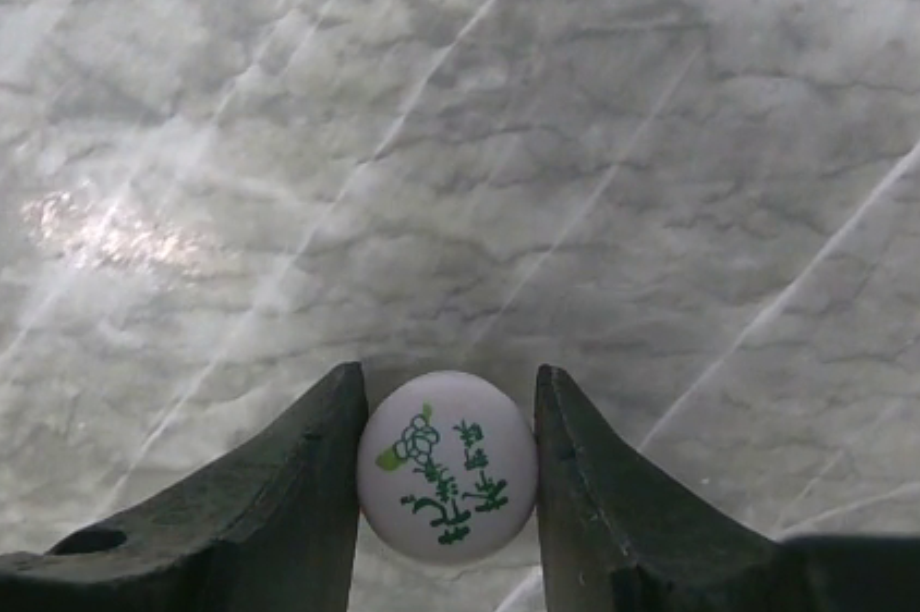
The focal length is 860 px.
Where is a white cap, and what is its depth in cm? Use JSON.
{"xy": [450, 462], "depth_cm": 12.6}
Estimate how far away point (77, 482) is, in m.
0.157
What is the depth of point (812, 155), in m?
0.149
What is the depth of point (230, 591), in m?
0.068
